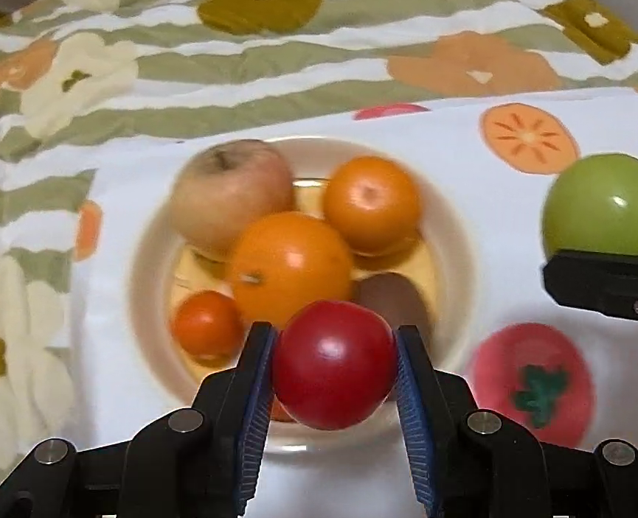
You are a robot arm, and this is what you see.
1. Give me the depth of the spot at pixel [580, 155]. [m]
Roughly 0.316 meters.
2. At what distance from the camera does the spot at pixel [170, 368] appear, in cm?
Looks like 22.5 centimeters.
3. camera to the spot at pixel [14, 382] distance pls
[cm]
That's 44.7 centimeters.
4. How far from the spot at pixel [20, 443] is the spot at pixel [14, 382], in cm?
Estimated: 7.6 centimeters.
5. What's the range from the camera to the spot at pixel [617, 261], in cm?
Roughly 11.0 centimeters from the viewpoint.
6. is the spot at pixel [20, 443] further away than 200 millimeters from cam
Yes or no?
Yes
